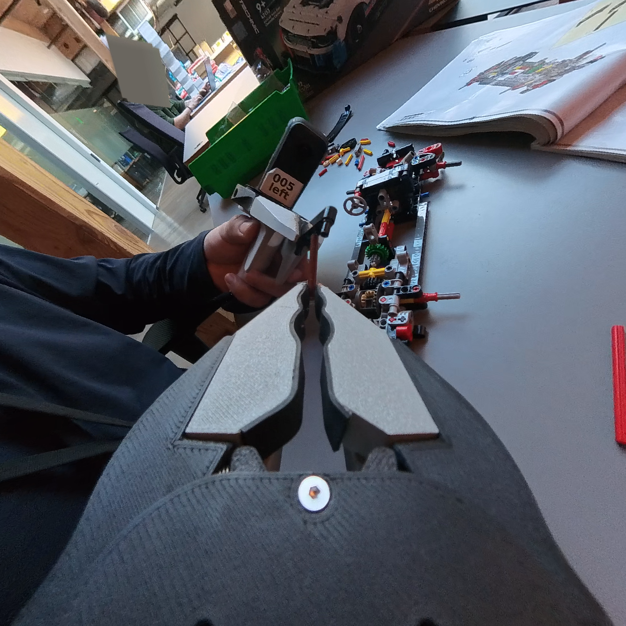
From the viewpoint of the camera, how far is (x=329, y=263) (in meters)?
0.312

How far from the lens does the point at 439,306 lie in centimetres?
21.1

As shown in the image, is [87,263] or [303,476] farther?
[87,263]

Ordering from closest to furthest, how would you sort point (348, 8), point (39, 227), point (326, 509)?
point (326, 509)
point (348, 8)
point (39, 227)

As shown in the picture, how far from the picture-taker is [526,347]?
0.166 meters

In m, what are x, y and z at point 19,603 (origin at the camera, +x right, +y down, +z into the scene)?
(-0.163, 0.161, 0.146)

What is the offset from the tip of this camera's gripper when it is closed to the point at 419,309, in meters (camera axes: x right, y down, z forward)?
(0.089, 0.011, 0.066)

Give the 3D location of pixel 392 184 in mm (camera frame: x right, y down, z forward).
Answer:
(77, -125, 256)

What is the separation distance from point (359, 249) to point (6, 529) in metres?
0.331

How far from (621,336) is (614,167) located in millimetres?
143

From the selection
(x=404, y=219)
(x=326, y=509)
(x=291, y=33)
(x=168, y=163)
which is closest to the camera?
(x=326, y=509)

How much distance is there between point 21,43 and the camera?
4344mm

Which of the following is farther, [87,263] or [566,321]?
[87,263]

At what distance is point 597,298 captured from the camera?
0.159 m

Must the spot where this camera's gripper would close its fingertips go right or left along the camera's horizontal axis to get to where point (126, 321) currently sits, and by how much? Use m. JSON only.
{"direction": "left", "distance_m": 0.285}

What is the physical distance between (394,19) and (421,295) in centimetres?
72.4

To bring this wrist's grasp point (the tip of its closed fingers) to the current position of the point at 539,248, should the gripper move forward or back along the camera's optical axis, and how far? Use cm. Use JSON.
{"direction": "forward", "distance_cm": 4.0}

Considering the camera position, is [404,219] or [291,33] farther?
[291,33]

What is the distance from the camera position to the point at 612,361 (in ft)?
0.465

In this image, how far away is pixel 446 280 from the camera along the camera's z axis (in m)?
0.220

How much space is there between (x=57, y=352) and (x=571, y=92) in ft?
1.647

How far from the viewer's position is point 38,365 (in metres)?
0.227

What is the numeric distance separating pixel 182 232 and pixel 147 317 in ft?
11.243

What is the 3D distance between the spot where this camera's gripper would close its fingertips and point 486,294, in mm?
137

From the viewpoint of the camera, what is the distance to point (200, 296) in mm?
364

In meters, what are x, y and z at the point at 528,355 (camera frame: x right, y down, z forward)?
(0.134, 0.026, 0.163)

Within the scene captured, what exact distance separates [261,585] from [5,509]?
0.236 meters
